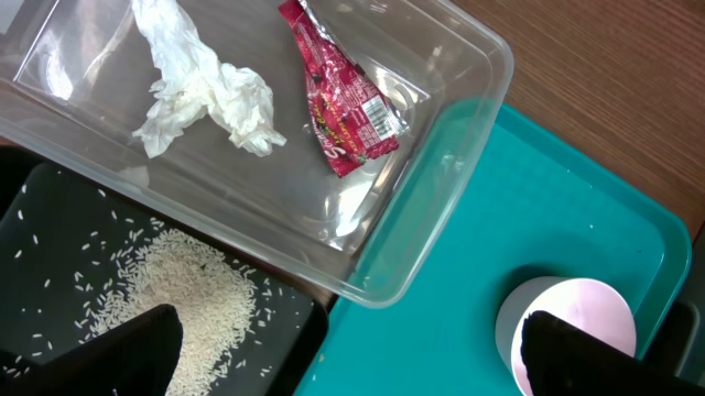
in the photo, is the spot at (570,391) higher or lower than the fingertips In the photo, the spot at (570,391) appears lower than the fingertips.
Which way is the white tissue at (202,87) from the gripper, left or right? Left, judging by the image.
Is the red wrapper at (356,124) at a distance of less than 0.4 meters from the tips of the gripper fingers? Yes
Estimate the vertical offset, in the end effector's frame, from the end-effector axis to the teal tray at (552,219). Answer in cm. Move the gripper 9.9 centimeters down.
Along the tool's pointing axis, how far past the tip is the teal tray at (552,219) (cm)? Roughly 23.4 centimeters ahead of the tips.
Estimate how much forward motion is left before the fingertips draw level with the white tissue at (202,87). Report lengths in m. About 0.180 meters.
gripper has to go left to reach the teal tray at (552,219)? No
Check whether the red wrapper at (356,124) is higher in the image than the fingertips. Yes.
